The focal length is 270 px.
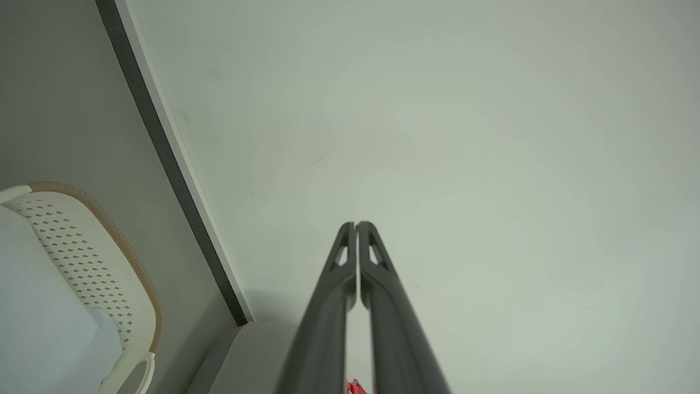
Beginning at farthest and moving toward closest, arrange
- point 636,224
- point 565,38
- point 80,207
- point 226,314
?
point 226,314 → point 636,224 → point 565,38 → point 80,207

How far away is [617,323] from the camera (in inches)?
29.91

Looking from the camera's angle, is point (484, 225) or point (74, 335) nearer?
point (74, 335)

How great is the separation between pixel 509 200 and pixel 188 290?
82.2 centimetres

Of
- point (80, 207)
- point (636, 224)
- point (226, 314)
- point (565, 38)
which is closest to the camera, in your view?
point (80, 207)

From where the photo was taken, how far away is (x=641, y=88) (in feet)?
1.613

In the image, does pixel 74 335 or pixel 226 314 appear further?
pixel 226 314

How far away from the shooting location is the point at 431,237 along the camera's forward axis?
680 mm

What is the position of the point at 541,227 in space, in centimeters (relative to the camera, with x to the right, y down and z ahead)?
(46.9, 4.8, 64.7)

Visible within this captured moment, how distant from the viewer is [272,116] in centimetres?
56.7

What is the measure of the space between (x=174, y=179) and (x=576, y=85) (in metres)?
0.895

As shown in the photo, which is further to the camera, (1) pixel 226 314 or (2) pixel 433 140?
(1) pixel 226 314

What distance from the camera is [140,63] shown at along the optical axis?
0.522 meters

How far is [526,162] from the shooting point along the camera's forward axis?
1.897ft

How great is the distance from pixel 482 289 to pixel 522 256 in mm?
140

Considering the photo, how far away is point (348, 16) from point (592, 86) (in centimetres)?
48.7

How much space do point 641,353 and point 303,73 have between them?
130.1 centimetres

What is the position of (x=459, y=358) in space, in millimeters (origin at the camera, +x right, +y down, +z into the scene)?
(365, 500, 881)

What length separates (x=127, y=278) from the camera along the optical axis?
15.25 inches

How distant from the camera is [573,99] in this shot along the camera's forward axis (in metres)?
0.514

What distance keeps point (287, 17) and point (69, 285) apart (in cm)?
56.5

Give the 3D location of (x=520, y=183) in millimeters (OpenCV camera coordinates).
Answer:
(387, -56, 600)

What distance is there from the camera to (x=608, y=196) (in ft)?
1.953
